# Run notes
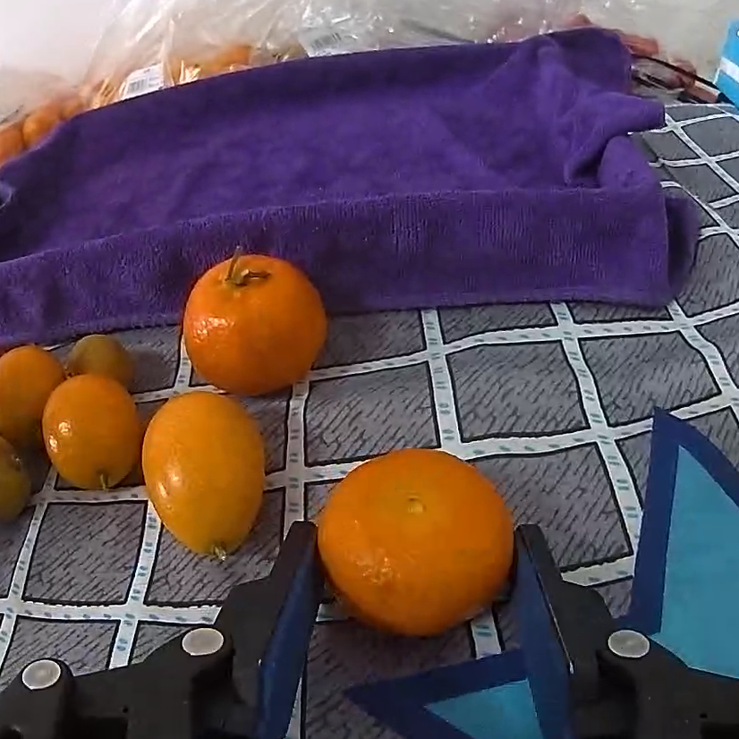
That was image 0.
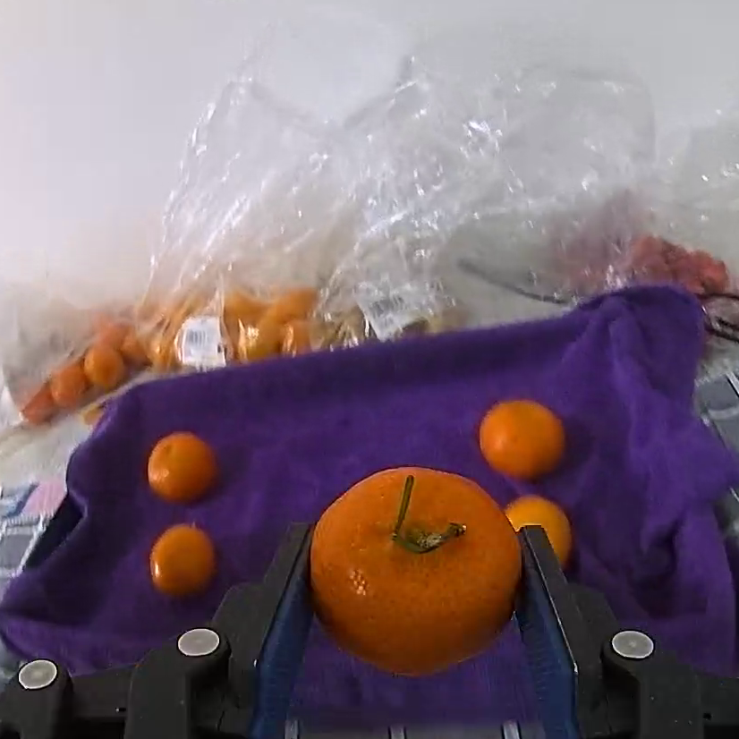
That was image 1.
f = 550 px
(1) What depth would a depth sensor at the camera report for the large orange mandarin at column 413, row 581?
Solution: 93 millimeters
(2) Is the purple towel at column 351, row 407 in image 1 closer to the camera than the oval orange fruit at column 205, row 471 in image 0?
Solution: no
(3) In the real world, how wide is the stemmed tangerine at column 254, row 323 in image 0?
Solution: 42 millimeters
